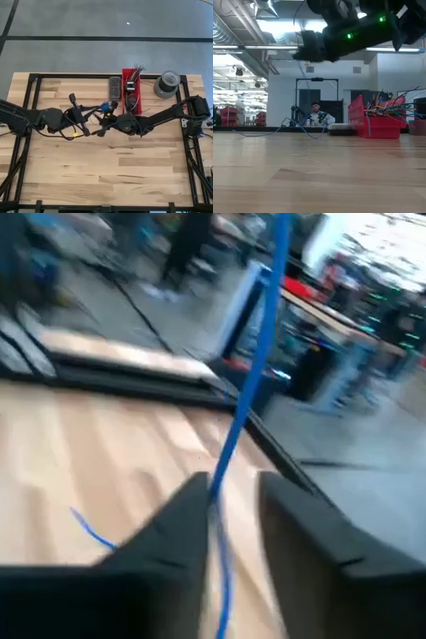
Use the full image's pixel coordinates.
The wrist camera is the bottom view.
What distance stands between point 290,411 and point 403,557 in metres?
3.030

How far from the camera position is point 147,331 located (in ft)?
10.260

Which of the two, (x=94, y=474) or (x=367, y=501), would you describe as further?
(x=367, y=501)

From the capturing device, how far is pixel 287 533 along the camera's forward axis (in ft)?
0.251

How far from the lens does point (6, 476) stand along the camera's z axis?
0.308 m

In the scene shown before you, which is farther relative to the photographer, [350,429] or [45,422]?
[350,429]

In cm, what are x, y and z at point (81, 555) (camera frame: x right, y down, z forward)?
(-9.6, 9.5, 27.7)

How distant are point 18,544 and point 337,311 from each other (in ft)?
11.243

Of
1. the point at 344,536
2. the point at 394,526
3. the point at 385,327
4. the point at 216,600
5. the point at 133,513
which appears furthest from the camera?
the point at 385,327

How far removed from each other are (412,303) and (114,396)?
3377 mm

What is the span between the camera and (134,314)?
3.330m

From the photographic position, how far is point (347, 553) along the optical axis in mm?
63

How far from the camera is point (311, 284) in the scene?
11.347 ft

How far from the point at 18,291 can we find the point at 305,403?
3.113 m

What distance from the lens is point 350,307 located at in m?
3.323

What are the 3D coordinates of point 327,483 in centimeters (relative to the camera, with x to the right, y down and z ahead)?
(67.0, 33.6, 227.7)

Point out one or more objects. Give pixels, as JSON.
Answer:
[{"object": "strand", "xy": [235, 431]}]

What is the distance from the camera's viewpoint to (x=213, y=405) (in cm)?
57.1
